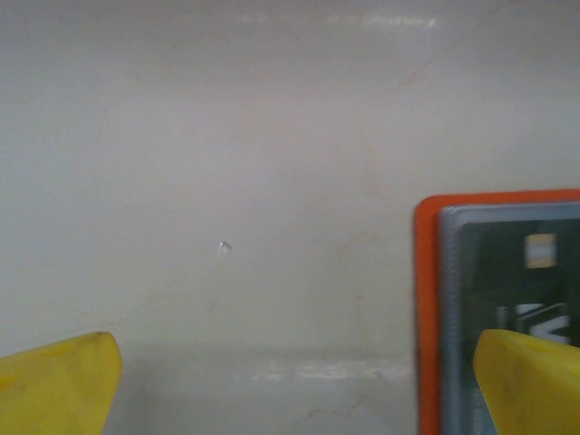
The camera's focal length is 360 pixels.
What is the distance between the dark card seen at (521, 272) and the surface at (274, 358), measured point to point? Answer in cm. approximately 9.0cm
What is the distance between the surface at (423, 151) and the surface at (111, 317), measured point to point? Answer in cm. approximately 12.6cm
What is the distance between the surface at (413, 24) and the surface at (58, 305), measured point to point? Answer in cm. approximately 16.1cm
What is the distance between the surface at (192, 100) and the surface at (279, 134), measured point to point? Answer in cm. approximately 3.3cm
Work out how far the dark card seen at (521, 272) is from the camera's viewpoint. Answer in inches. approximately 4.6in
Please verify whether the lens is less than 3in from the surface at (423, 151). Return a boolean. false
